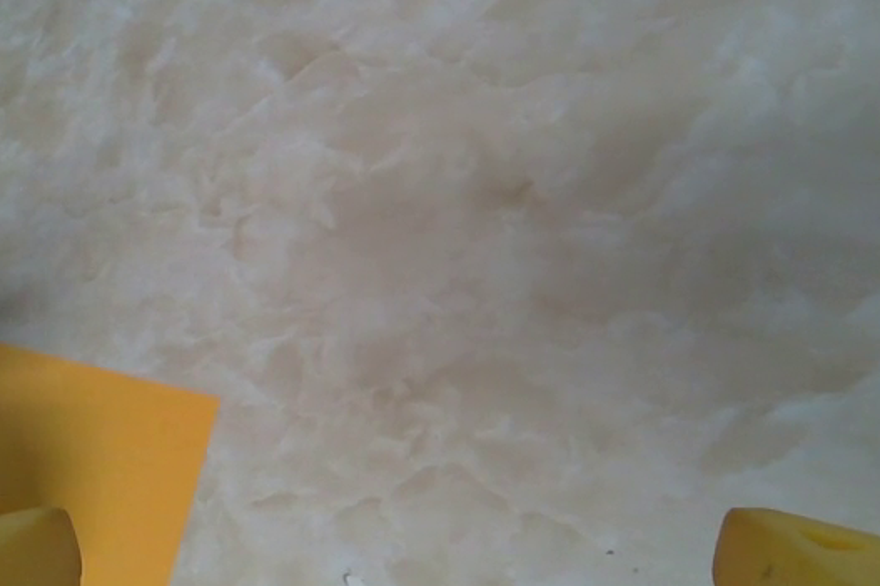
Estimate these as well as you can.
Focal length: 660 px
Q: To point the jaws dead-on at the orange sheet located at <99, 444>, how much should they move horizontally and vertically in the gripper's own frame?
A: It's 14.0cm left and 12.7cm down.
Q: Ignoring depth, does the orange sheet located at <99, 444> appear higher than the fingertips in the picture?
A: Yes.
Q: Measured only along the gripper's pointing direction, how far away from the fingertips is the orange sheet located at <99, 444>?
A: 18.0cm more.
